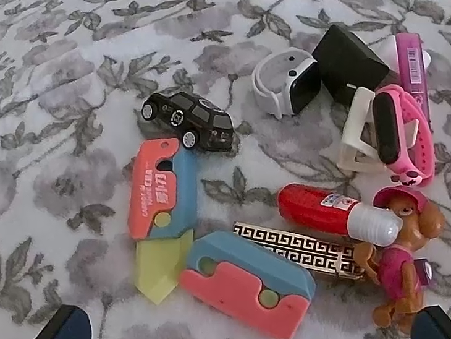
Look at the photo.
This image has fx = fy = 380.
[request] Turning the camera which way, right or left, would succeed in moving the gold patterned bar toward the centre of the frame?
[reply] Right
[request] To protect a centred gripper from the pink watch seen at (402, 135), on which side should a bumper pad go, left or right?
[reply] Right
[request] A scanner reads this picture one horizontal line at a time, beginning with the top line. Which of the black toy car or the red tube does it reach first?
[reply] The black toy car
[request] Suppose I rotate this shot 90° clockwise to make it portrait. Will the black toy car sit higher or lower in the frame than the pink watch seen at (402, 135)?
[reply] Higher
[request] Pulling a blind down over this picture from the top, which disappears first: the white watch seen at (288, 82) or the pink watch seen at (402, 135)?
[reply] The white watch
